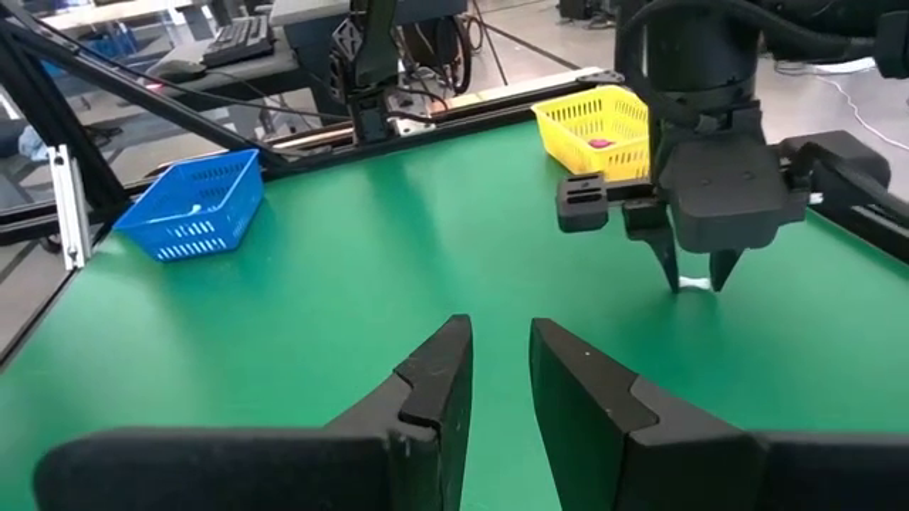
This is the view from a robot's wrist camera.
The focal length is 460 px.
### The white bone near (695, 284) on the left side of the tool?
No

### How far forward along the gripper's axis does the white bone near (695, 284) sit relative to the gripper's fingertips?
Along the gripper's pointing direction, the white bone near (695, 284) lies ahead of the fingertips by 223 mm.

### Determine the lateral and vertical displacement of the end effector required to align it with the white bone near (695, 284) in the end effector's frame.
The alignment correction needed for the white bone near (695, 284) in the gripper frame is 167 mm to the right and 85 mm down.

